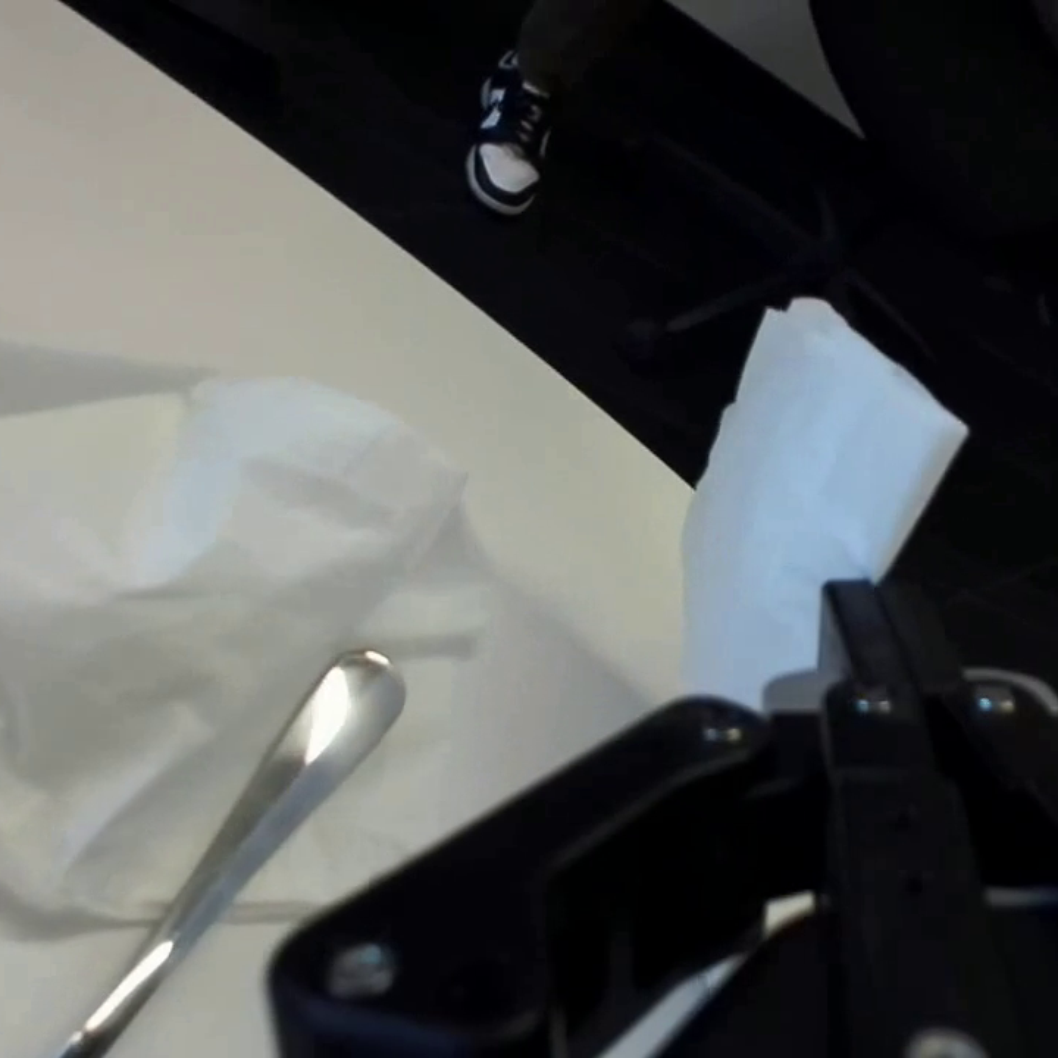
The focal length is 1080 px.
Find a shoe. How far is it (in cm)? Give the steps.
Position in the image: (516, 127)
Opposite edges: (494, 210), (523, 78)
Apparent size = sqrt((523 - 494)^2 + (210 - 78)^2) = 135 px
Physical size: about 19.9 cm
Depth = focal length * physical size / apparent size = 1080 * 19.9 / 135 = 159.2 cm
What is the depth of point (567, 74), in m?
1.556
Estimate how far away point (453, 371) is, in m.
0.307
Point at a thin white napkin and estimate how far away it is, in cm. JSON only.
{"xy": [835, 443], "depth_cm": 17.2}
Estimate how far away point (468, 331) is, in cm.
31.8
